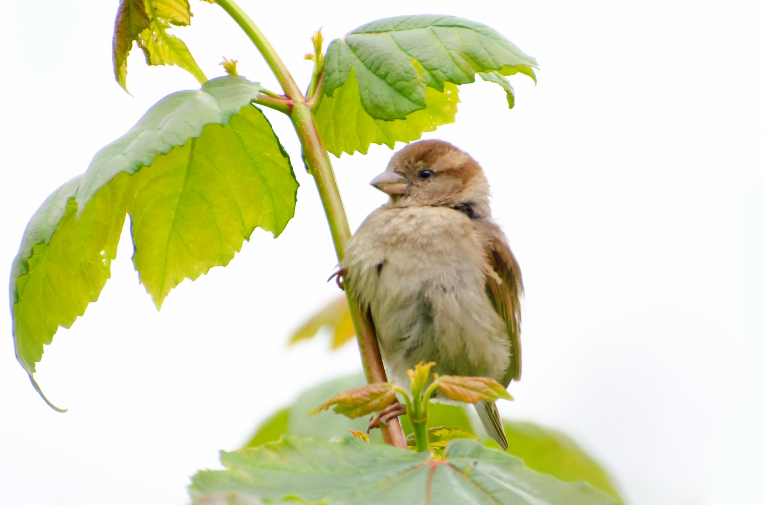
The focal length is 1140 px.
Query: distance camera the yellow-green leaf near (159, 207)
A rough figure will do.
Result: 42 centimetres.
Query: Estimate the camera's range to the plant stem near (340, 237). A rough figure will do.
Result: 41 centimetres.
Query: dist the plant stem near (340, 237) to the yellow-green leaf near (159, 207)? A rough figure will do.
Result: 7 centimetres.
